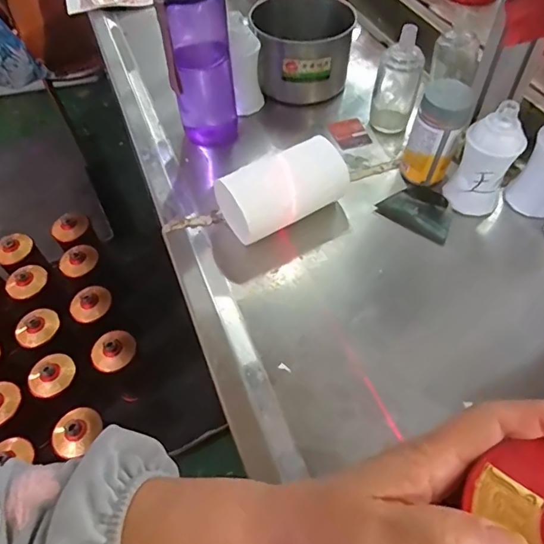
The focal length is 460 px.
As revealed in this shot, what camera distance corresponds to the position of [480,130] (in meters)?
0.456

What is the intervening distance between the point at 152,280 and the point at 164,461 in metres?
0.901

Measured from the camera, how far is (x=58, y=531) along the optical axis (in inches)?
9.29

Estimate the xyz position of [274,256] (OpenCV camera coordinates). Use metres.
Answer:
(0.003, -0.017, 0.496)

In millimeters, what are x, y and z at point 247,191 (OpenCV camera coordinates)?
(-24, -82, 461)

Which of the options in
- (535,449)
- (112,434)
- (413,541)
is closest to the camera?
(413,541)

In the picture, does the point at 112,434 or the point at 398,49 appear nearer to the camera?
the point at 112,434

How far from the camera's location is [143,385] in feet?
3.282

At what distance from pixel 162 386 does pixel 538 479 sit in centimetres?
89.8

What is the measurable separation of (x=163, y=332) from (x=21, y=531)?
2.547 ft

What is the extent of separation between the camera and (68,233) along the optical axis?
1.048 meters

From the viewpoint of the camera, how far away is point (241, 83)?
58.7 centimetres

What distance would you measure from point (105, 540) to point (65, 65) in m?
1.256

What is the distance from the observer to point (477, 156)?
1.537 ft

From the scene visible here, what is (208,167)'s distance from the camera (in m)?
0.584

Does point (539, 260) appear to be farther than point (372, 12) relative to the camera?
No

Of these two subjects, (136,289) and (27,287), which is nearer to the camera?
(27,287)

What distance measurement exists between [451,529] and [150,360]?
35.80 inches

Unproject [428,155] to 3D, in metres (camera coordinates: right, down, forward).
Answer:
(0.171, -0.127, 0.496)

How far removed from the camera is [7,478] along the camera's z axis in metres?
0.279

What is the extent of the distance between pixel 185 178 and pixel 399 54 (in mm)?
297

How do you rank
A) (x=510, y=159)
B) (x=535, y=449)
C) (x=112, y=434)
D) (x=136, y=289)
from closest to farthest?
(x=535, y=449), (x=112, y=434), (x=510, y=159), (x=136, y=289)

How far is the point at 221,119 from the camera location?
0.569 metres
